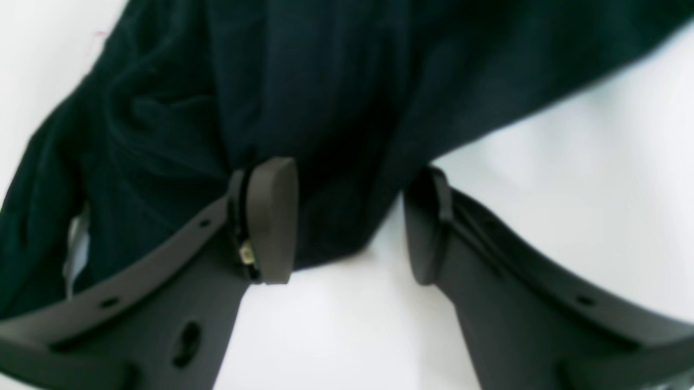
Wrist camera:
1. what's the real distance the spot at pixel (310, 353) to the spot at pixel (2, 121)
17.0 inches
2. Seen from the camera, which is farther off, the spot at pixel (349, 340) or the spot at pixel (480, 141)?
the spot at pixel (349, 340)
3. Compared with the spot at pixel (310, 353), is the spot at pixel (655, 122) closer to the camera?
yes
